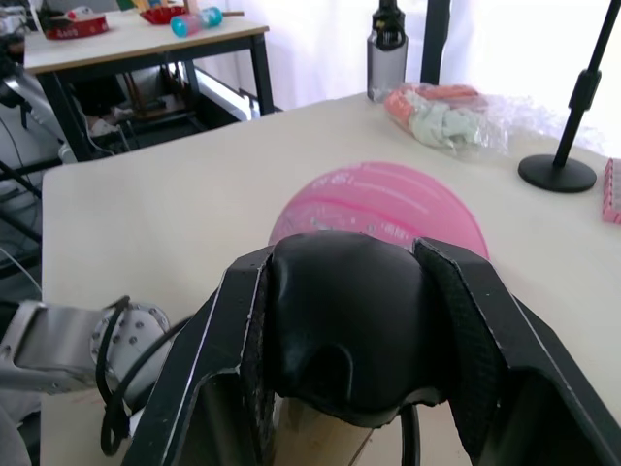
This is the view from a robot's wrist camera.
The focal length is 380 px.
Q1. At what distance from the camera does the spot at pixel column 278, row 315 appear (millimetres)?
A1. 70 millimetres

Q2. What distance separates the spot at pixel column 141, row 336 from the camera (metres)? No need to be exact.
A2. 0.28 metres

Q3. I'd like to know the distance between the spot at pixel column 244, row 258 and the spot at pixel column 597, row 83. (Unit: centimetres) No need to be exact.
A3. 59 centimetres

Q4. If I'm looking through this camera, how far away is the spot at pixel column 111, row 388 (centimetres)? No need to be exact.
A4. 27 centimetres

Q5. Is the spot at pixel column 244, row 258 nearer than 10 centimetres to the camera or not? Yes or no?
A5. yes

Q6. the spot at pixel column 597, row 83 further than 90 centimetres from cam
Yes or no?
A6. no

